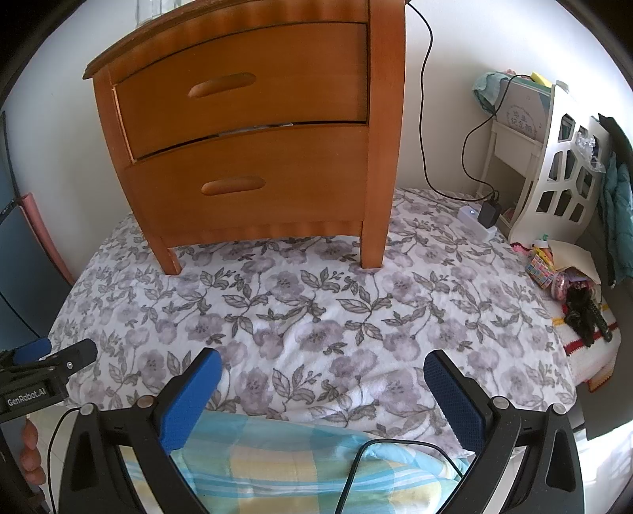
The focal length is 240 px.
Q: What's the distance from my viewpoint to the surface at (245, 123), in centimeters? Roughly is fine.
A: ~28 cm
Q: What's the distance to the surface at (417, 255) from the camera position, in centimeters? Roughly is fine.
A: ~48 cm
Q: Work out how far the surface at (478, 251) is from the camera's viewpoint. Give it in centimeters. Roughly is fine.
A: ~49 cm
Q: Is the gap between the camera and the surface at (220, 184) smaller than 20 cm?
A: no
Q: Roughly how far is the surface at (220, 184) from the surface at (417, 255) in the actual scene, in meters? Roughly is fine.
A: ~0.40 m
